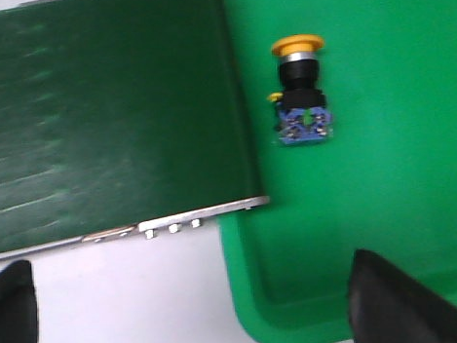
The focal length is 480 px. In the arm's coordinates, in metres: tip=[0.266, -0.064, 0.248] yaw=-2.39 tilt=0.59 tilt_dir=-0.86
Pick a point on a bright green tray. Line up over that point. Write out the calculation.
Bright green tray: at (405, 184)
Going straight down, the gripper lands at: (191, 281)
Offset right in the image: about 0.161 m
Offset up in the image: about 0.067 m
Image right, in the arm's axes = (cos(yaw), sin(yaw)) = (cos(-2.39), sin(-2.39)) = (-0.731, -0.683)
Image up, in the arm's axes = (-sin(yaw), cos(yaw)) = (0.683, -0.731)
Move = offset right * image right + offset up * image up = 0.161 * (-0.731, -0.683) + 0.067 * (0.683, -0.731) = (-0.072, -0.159) m
Target = tip + move = (0.266, -0.064) + (-0.072, -0.159) = (0.194, -0.223) m
Distance to move = sqrt((-0.072)^2 + (-0.159)^2) = 0.175 m
Lined up before the move (within 0.02 m)? 0.175 >= 0.02, so no
